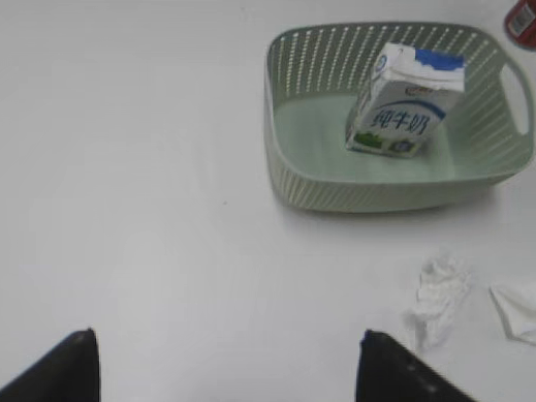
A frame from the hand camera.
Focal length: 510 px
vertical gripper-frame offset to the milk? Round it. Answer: Up: 1 in.
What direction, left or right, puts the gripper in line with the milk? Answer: Right.
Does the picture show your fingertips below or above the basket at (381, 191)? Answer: Below.
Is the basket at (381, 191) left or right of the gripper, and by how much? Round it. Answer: Right: 5 in.
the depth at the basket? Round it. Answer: 16 in.
